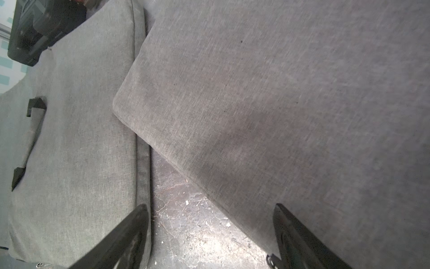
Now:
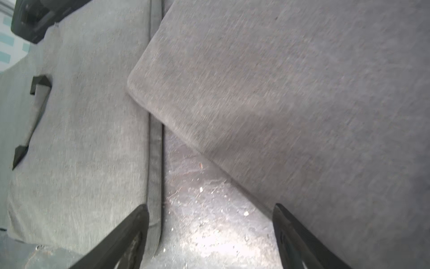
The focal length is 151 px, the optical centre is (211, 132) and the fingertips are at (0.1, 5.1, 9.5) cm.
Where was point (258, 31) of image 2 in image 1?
[226, 54]
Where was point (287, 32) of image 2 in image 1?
[252, 54]
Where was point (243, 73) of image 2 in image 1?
[214, 93]
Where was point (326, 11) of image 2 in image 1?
[285, 34]
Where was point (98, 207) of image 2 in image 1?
[91, 225]
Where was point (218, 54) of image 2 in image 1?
[192, 76]
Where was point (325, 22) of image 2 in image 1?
[284, 45]
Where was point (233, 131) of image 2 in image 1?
[207, 148]
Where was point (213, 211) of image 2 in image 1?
[198, 223]
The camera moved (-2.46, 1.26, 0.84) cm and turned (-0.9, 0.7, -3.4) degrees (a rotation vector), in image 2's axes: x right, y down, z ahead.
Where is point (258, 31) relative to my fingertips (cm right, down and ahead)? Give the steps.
Same point in image 1: (226, 54)
Lens distortion: small
Without the rotation = (226, 54) rotated by (0.9, -0.7, 3.4) degrees = (229, 52)
Shift in x = 229 - 258 = -29 px
Pixels from centre = 229 - 211 = 18 px
Depth = (focal length · move right - pixels from centre · move ahead) / shift = (151 · (-2.46) - 18 · 0.84) / (-29) = (-371.46 - 15.12) / (-29) = -386.58 / (-29) = 13.3 cm
Right of the camera ≈ 4.1 cm
Down from the camera ≈ -8.3 cm
Offset = (right, down, depth) - fingertips = (4.1, -8.3, 13.3) - (0.1, 5.1, 9.5) = (4.0, -13.4, 3.8) cm
Would closing now pinch that exact spot? no
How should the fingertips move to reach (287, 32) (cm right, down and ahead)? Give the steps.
Same point in image 1: (252, 54)
Lens distortion: small
Without the rotation = (252, 54) rotated by (0.9, -0.7, 3.4) degrees = (255, 54)
Shift in x = 255 - 287 = -32 px
Pixels from centre = 255 - 211 = 44 px
Depth = (focal length · move right - pixels from centre · move ahead) / shift = (151 · (-2.46) - 44 · 0.84) / (-32) = (-371.46 - 36.96) / (-32) = -408.42 / (-32) = 12.8 cm
Right of the camera ≈ 6.5 cm
Down from the camera ≈ -8.0 cm
Offset = (right, down, depth) - fingertips = (6.5, -8.0, 12.8) - (0.1, 5.1, 9.5) = (6.4, -13.1, 3.3) cm
Would closing now pinch that exact spot? no
